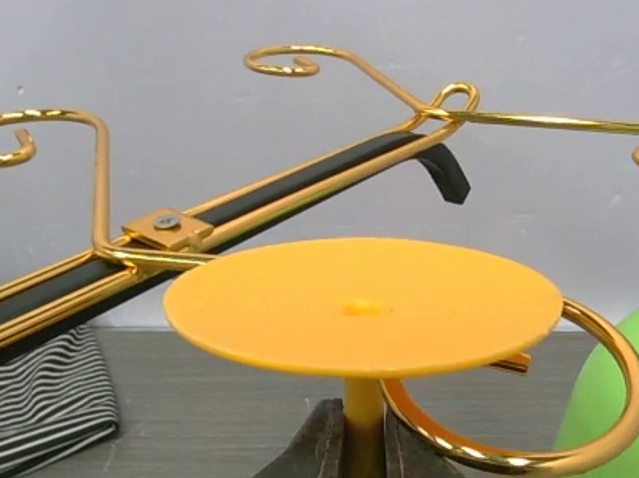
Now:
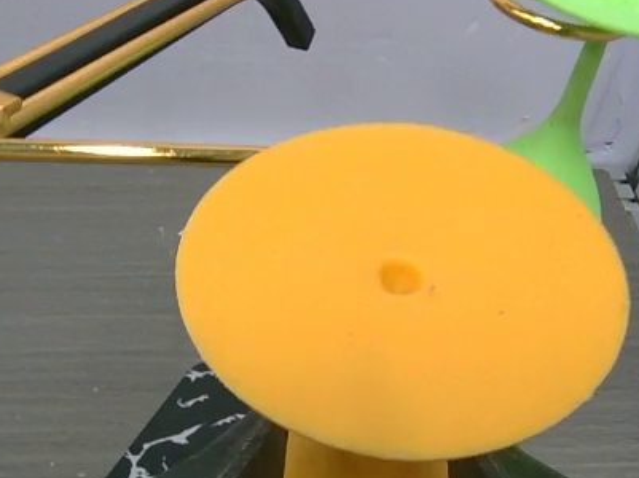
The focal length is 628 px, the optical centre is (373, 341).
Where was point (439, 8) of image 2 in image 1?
[581, 184]
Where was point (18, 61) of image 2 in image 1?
moved
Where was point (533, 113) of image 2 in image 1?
out of view
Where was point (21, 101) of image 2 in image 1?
moved
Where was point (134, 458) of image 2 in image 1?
out of view
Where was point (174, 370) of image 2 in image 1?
out of view
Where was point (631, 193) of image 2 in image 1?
out of view
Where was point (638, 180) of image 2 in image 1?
out of view
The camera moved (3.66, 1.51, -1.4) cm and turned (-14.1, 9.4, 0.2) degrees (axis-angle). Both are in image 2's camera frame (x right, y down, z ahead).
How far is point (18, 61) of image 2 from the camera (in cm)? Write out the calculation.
Same point in image 1: it moved, so can't triangulate
Depth by eye: about 15.2 cm
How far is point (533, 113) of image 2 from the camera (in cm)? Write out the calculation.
Same point in image 1: out of view, so can't triangulate
Depth by eye: about 59.5 cm
